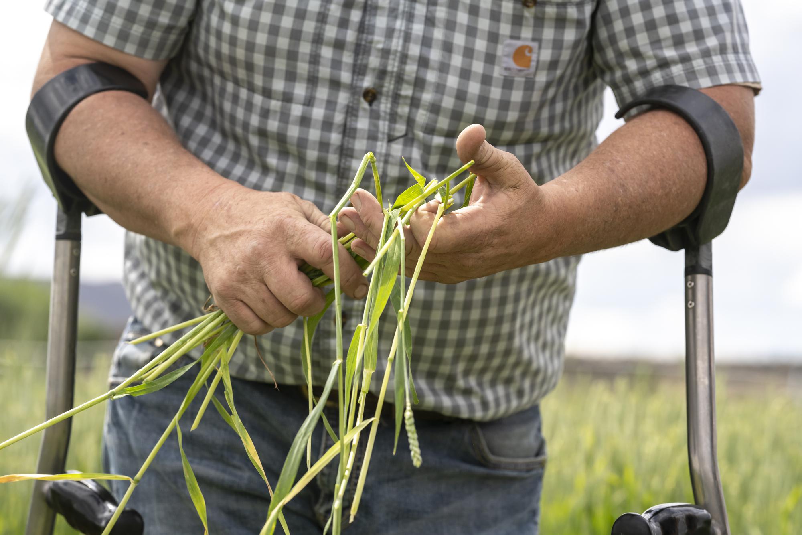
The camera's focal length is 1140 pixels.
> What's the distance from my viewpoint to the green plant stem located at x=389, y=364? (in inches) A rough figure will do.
The camera is 32 inches from the green plant stem located at x=389, y=364.
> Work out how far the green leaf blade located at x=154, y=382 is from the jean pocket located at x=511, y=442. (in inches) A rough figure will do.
Somewhere around 18 inches.
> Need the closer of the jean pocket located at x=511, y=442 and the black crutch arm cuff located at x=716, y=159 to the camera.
The black crutch arm cuff.
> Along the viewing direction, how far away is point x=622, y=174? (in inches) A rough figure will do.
Approximately 40 inches.
